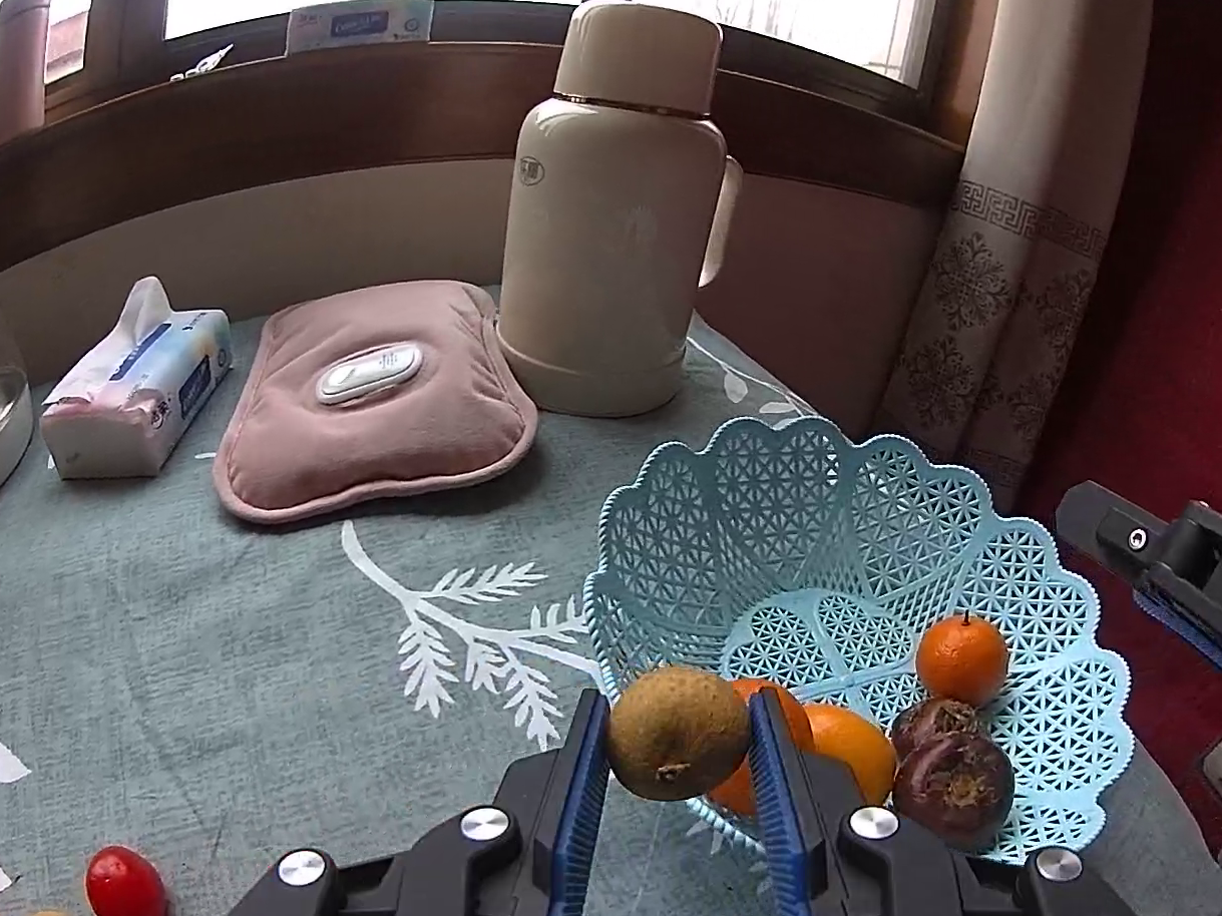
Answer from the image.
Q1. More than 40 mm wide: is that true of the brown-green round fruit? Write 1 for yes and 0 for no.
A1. 0

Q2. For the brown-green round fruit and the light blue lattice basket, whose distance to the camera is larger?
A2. the light blue lattice basket

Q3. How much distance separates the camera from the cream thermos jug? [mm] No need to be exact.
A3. about 286 mm

